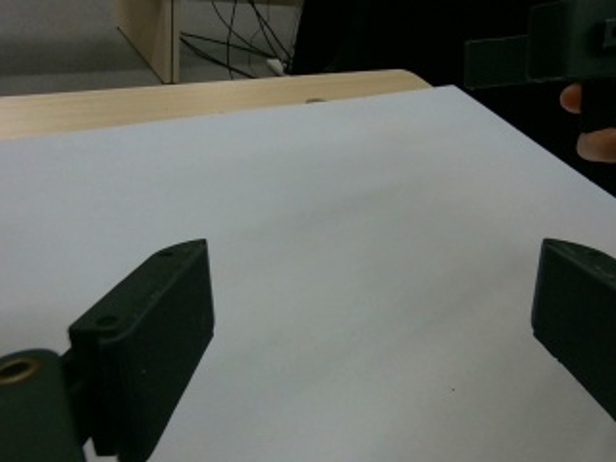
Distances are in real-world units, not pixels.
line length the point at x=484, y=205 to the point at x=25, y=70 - 185.5cm
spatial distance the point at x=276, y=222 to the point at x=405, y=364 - 14.9cm
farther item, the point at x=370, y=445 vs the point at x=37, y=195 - the point at x=37, y=195
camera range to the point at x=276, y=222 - 34.3cm
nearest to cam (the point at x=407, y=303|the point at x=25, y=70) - the point at x=407, y=303
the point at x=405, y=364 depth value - 27.2cm
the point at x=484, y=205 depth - 43.0cm
